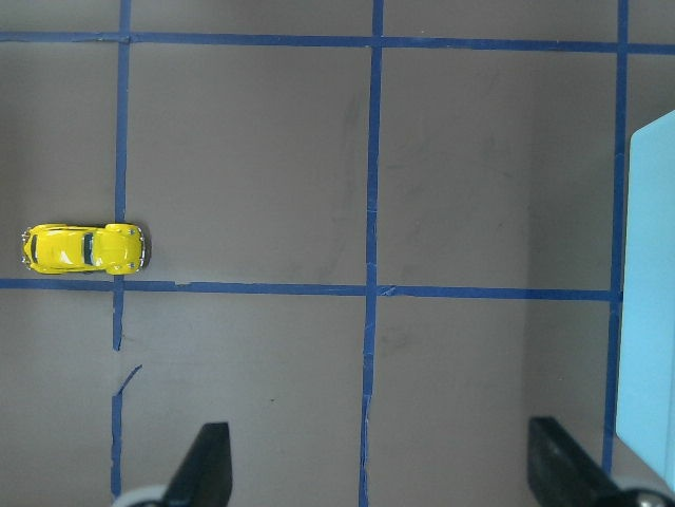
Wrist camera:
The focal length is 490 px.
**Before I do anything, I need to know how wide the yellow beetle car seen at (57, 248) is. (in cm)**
I'd say 4.2 centimetres.

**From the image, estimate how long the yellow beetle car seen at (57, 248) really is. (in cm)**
close to 11.2 centimetres

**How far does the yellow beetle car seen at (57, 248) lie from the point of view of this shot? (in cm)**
I'd say 44.3 centimetres.

